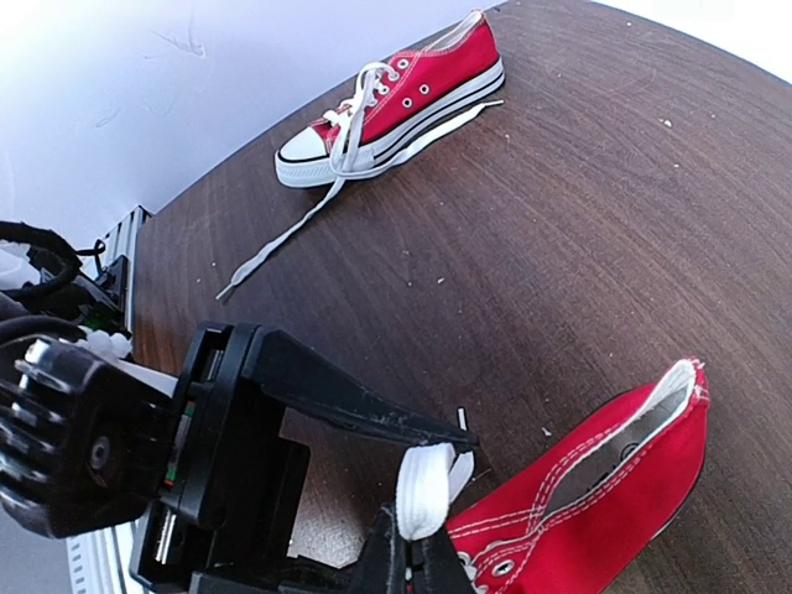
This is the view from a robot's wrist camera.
| gripper tip distance to the red shoe at pixel column 573, row 519 | 3 in. |
